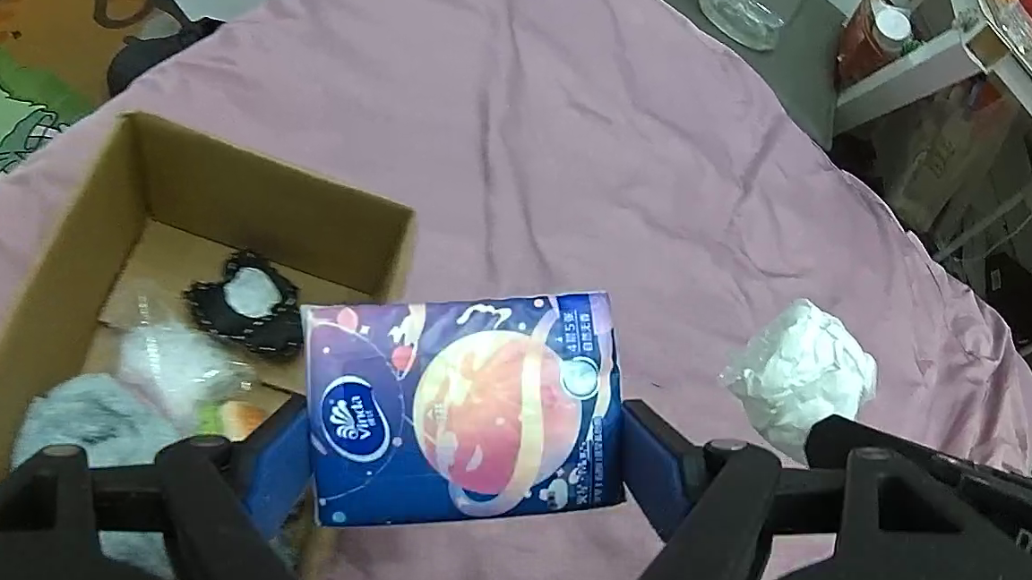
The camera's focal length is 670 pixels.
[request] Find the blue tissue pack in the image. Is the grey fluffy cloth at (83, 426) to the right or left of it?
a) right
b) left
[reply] b
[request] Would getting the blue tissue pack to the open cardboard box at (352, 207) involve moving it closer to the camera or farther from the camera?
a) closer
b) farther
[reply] b
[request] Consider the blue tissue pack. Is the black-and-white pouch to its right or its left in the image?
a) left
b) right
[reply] a
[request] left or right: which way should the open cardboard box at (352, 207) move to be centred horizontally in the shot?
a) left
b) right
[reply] b
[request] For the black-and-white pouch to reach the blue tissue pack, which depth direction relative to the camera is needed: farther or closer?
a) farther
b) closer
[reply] b
